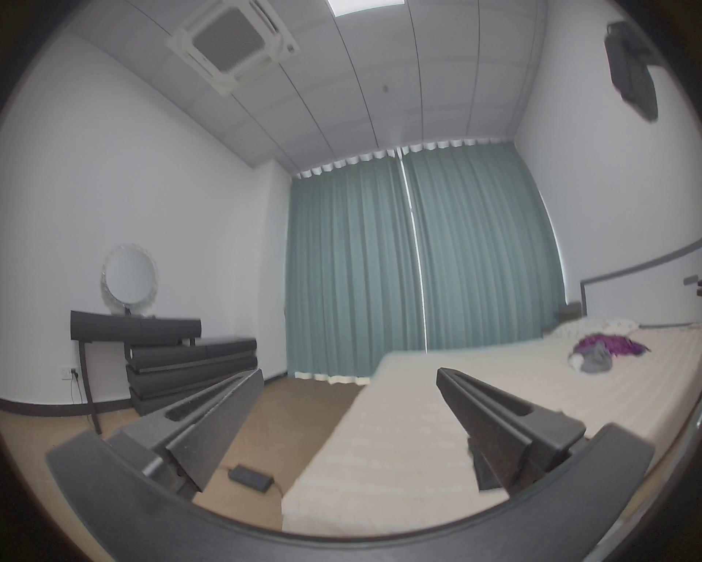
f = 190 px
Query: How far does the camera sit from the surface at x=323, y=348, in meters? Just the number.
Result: 2.115
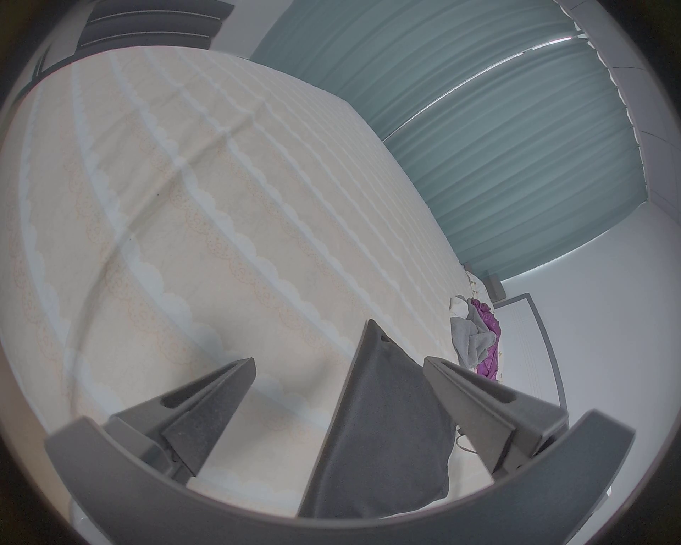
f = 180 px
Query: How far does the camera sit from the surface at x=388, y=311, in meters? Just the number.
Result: 0.274
